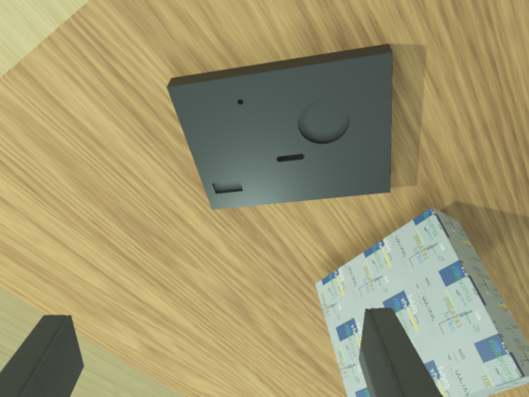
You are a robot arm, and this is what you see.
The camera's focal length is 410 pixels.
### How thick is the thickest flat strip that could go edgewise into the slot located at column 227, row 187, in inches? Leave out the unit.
0.5

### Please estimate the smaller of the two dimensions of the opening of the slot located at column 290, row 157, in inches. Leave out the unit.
0.2

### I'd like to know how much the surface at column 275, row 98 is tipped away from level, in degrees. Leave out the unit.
0

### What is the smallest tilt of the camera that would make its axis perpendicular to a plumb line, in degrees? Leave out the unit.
48

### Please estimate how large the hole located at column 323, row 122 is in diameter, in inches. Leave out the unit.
1.6

